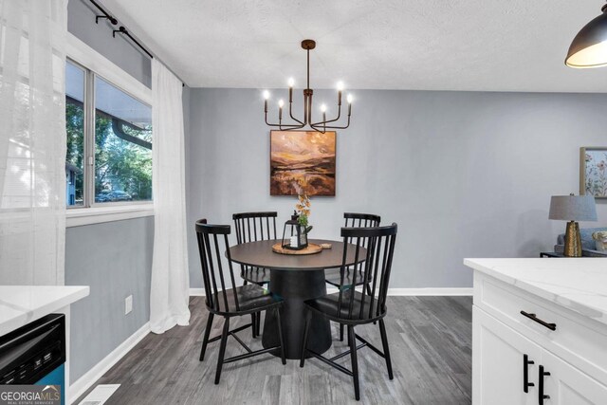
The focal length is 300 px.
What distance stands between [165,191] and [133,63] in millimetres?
1069

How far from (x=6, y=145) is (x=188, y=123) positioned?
2.46 meters

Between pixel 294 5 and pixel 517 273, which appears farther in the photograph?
pixel 294 5

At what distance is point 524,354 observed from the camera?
1.03 metres

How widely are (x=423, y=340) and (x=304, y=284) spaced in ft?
3.94

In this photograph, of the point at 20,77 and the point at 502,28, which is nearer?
the point at 20,77

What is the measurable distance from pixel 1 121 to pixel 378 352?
2327 mm

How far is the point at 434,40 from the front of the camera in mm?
2469

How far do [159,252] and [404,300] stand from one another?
268cm

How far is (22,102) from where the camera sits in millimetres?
1329

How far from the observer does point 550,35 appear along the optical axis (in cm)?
238

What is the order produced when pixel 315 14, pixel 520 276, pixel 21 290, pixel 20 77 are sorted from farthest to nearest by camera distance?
pixel 315 14, pixel 20 77, pixel 520 276, pixel 21 290

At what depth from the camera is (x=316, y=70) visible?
122 inches

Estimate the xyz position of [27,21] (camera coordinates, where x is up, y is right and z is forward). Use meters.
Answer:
(0.81, -1.23, 1.35)

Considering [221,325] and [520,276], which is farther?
[221,325]

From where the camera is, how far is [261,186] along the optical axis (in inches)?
144

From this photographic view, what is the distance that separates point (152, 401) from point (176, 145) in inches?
82.0

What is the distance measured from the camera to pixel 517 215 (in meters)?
3.73

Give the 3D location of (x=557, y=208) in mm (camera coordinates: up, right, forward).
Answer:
(-60, 2660, 3180)

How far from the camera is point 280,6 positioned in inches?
80.4

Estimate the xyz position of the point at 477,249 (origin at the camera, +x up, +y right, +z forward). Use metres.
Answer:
(-0.58, 2.13, 3.72)

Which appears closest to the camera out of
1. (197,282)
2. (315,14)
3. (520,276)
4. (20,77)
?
(520,276)

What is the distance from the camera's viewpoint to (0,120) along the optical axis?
1233 mm
